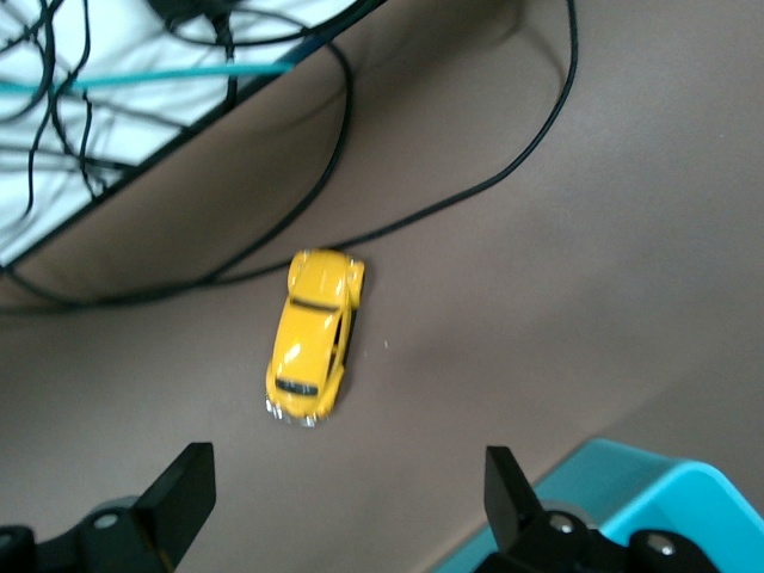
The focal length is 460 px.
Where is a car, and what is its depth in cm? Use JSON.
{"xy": [313, 336], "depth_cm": 28.3}
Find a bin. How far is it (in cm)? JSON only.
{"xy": [633, 490], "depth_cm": 21.1}
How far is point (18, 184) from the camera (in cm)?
33.9
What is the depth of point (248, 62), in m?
0.33
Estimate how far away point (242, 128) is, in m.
0.33
